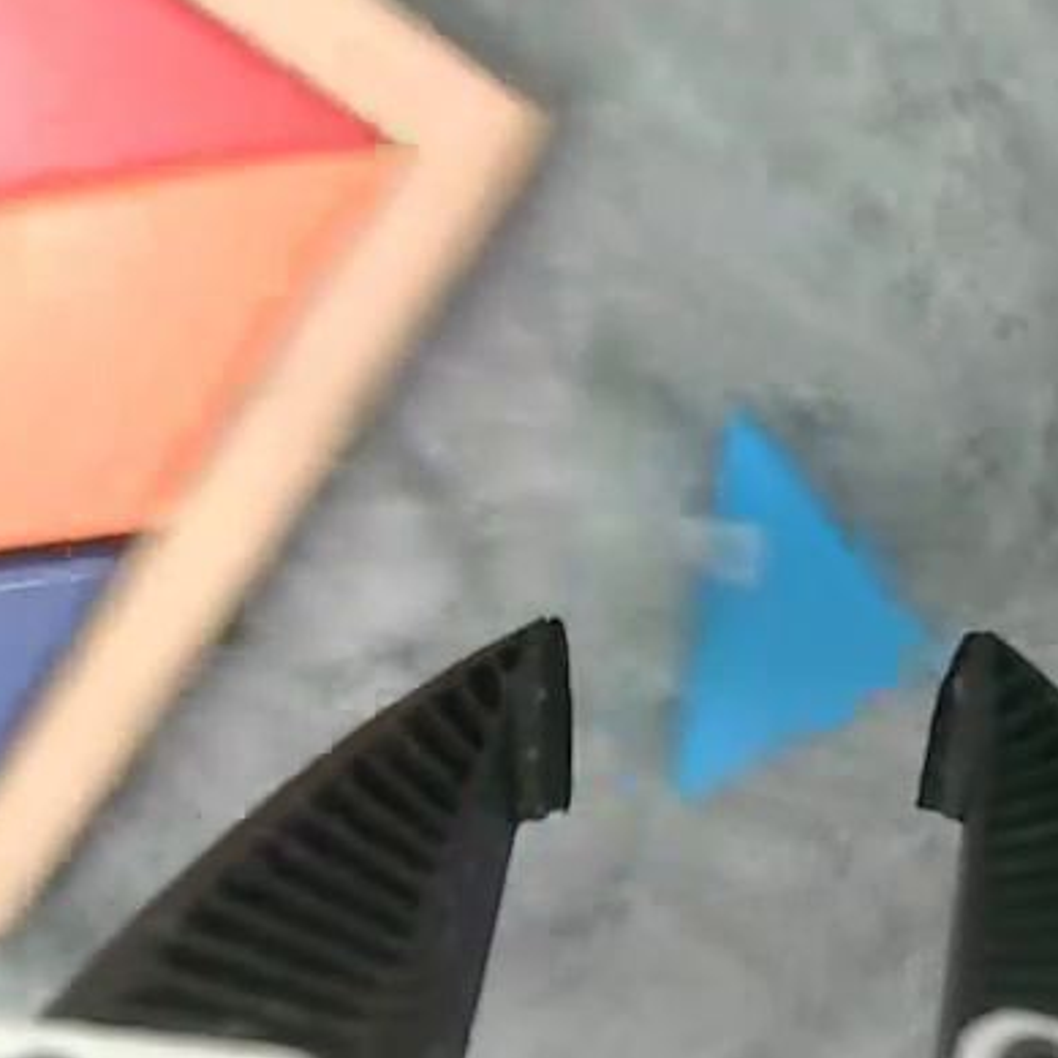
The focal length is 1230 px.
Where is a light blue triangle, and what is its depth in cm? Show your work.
Pixel: (779, 607)
Edge pixels: (692, 600), (925, 641)
Span in the image = √((925 − 692)² + (641 − 600)²) = 237 px
Actual span ≈ 2.9 cm
Distance = focal length × actual span / span in the image = 1230 × 2.9 / 237 = 15.1 cm
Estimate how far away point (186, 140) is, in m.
0.112
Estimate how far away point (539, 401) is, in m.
0.135
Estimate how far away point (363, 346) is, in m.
0.121
